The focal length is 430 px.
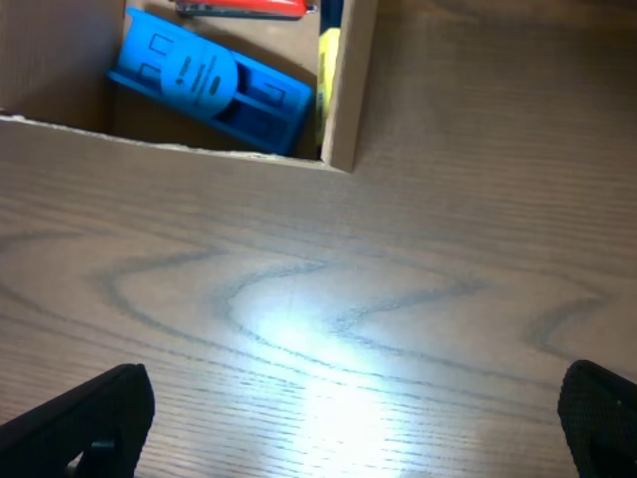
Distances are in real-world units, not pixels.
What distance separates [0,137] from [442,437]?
0.416 meters

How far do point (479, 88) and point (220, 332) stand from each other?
0.861 feet

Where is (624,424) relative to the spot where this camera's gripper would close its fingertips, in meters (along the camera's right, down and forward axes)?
(0.044, -0.003, -0.026)

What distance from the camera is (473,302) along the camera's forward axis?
11.95 inches

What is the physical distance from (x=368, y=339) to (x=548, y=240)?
0.147 m

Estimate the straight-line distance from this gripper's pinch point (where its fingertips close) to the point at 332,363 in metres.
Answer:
0.241

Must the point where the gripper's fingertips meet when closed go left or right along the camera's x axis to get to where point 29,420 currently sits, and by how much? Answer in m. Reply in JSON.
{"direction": "left", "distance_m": 0.054}

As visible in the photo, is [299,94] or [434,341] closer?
[299,94]

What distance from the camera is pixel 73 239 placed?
0.357m

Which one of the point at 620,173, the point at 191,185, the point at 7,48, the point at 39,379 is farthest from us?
the point at 39,379

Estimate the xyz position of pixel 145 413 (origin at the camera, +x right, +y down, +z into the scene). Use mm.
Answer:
(-38, 38, 97)

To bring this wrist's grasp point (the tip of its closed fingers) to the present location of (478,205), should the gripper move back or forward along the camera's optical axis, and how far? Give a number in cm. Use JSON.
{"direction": "forward", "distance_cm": 20.1}

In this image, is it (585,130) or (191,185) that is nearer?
(585,130)

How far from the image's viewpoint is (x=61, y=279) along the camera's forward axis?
362 millimetres

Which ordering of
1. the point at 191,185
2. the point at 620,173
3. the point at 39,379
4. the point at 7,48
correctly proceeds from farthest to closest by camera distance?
1. the point at 39,379
2. the point at 191,185
3. the point at 620,173
4. the point at 7,48

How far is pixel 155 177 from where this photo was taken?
0.338m

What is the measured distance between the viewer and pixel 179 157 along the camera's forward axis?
0.333 meters

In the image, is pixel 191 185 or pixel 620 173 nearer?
pixel 620 173

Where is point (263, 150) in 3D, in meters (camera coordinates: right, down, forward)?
(-0.037, -0.061, 0.301)

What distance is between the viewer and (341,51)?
0.204 m

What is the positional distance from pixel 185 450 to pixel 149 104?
0.904 feet

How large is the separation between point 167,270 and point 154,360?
0.246ft

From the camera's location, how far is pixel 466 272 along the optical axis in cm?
30.2

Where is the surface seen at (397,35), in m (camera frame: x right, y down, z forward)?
(0.055, -0.142, 0.295)

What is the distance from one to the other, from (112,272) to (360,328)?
0.201 meters

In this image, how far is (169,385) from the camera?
35.5cm

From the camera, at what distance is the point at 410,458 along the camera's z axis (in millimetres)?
324
